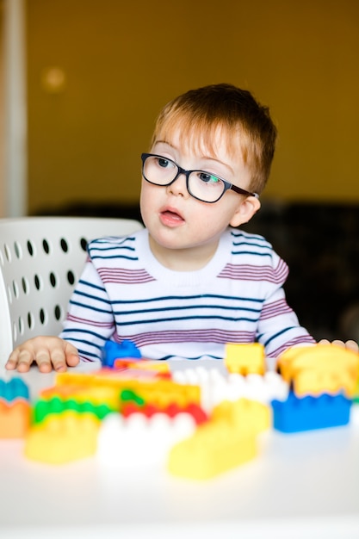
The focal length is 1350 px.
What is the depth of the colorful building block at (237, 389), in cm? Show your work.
Edge pixels: (174, 379), (288, 386)
Real size ≈ 10.8 cm
Size in pixels = √((288 - 174)² + (386 - 379)²) = 114 px
Depth = focal length × real size / size in pixels = 1350 × 10.8 / 114 = 127.9 cm
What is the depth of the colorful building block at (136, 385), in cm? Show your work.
Edge pixels: (59, 374), (200, 402)
Real size ≈ 13.4 cm
Size in pixels = √((200 - 59)² + (402 - 374)²) = 144 px
Depth = focal length × real size / size in pixels = 1350 × 13.4 / 144 = 125.6 cm
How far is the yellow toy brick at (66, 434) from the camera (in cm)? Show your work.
Edge pixels: (25, 437), (97, 437)
Real size ≈ 5.8 cm
Size in pixels = 97 - 25 = 72 px
Depth = focal length × real size / size in pixels = 1350 × 5.8 / 72 = 108.8 cm
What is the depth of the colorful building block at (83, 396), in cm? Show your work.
Edge pixels: (41, 391), (119, 400)
Real size ≈ 7.1 cm
Size in pixels = √((119 - 41)² + (400 - 391)²) = 79 px
Depth = focal length × real size / size in pixels = 1350 × 7.1 / 79 = 121.3 cm
